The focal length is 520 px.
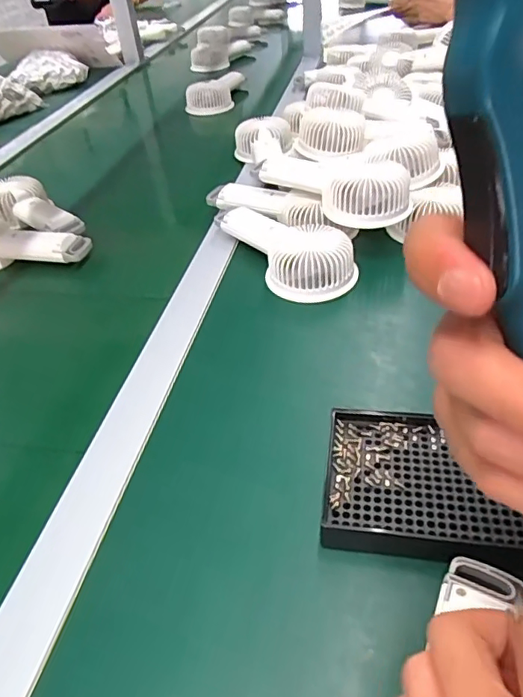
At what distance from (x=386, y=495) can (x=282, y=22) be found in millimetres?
1473

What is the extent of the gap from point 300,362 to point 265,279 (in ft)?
0.36

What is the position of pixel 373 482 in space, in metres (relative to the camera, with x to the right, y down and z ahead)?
(0.070, 0.083, 0.330)

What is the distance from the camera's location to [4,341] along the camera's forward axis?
1.675 ft

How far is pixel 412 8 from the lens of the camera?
110.8 cm

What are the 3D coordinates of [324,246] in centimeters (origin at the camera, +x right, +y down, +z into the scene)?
(6.0, -9.8, 49.2)

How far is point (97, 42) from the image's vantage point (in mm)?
1113

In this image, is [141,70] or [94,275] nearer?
[94,275]

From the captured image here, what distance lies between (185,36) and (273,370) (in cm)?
130.2

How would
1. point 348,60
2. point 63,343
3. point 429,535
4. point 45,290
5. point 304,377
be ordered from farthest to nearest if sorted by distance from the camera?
point 348,60
point 45,290
point 63,343
point 304,377
point 429,535

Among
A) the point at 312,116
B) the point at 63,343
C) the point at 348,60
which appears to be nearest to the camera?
the point at 63,343

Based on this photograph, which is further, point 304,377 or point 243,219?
point 243,219

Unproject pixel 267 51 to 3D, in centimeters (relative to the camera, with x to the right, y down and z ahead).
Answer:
(1.5, -77.0, 130.8)

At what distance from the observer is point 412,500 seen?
1.045ft

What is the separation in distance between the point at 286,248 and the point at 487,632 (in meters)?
0.37

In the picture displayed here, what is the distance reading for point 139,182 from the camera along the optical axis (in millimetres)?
1169

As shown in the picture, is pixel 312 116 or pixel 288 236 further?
pixel 312 116

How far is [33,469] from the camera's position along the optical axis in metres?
0.39

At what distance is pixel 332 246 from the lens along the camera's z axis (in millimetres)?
496

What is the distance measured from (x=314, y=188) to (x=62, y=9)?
59.86 inches

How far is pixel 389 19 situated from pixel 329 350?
1.04m

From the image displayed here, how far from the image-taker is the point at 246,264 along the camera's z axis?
542mm

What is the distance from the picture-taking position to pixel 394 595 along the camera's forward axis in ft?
0.97
